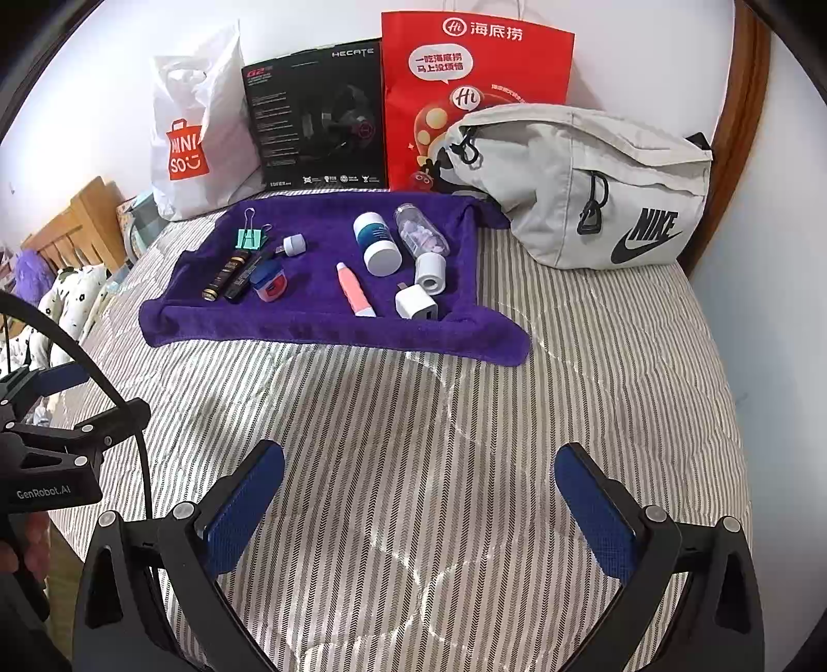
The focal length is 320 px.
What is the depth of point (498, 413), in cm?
24.0
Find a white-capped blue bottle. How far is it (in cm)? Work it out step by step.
Pixel: (383, 257)
Opposite edges: (362, 250), (392, 236)
Size in pixels = √((392 − 362)² + (250 − 236)²) = 33 px
Physical size ≈ 3.3 cm
Distance = focal length × physical size ÷ size in pixels = 320 × 3.3 ÷ 33 = 32.0 cm
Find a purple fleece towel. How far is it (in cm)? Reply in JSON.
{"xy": [291, 215], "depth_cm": 37.5}
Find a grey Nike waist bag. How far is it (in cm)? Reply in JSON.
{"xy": [590, 187], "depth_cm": 24.6}
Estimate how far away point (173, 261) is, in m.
0.365
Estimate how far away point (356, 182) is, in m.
0.432
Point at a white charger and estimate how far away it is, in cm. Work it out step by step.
Pixel: (414, 304)
Opposite edges: (395, 301), (434, 301)
Size in pixels = 434 − 395 = 39 px
Physical size ≈ 3.3 cm
Distance = focal length × physical size ÷ size in pixels = 320 × 3.3 ÷ 39 = 27.1 cm
